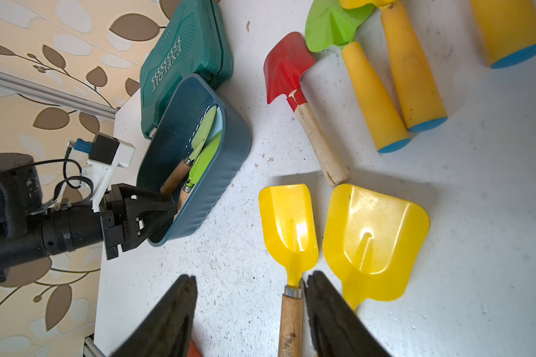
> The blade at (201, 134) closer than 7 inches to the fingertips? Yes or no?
No
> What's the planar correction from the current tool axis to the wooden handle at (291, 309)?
Move 1.8 inches to the right and 5.0 inches down to align with the wooden handle at (291, 309).
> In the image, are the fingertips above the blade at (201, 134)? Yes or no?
No.
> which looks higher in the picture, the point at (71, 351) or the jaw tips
In the picture, the jaw tips appear higher than the point at (71, 351).
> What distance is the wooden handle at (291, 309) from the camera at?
About 8.3 inches.
